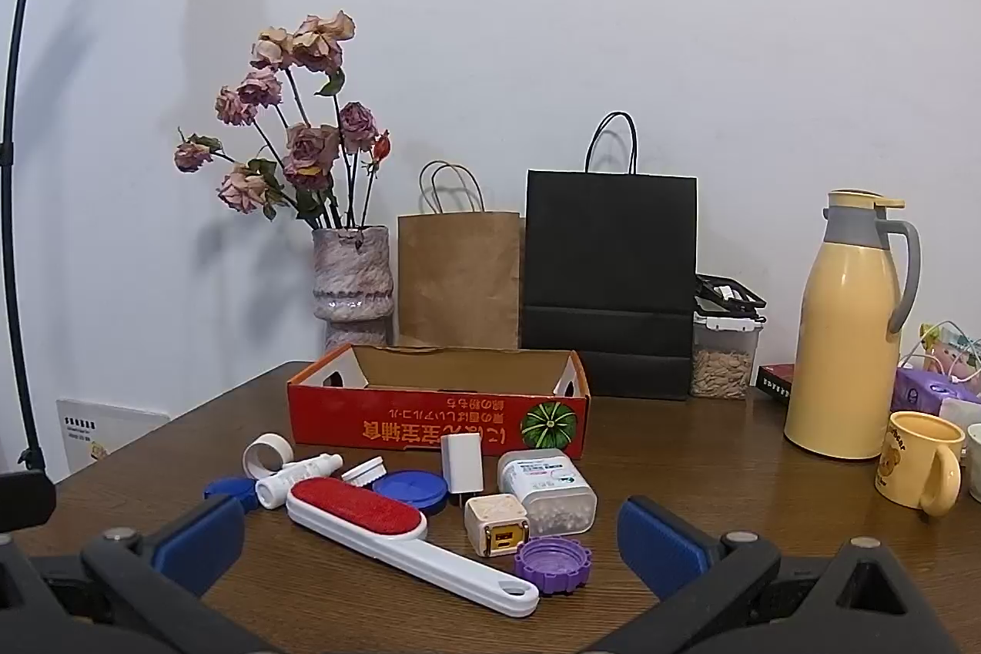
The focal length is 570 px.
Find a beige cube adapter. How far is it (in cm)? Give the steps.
Pixel: (497, 524)
Edge pixels: (466, 530), (528, 521)
Size in the image = sqrt((528 - 466)^2 + (530 - 521)^2) = 63 px
Physical size ≈ 4.7 cm
Distance from the camera = focal length * physical size / size in the image = 570 * 4.7 / 63 = 42.5 cm
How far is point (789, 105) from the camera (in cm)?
74.8
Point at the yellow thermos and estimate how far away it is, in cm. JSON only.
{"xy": [848, 324], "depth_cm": 52.2}
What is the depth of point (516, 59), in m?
0.852
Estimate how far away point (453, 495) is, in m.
0.518
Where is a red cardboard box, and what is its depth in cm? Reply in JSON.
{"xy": [439, 420], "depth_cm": 60.5}
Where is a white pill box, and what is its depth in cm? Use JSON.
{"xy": [547, 489], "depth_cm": 44.0}
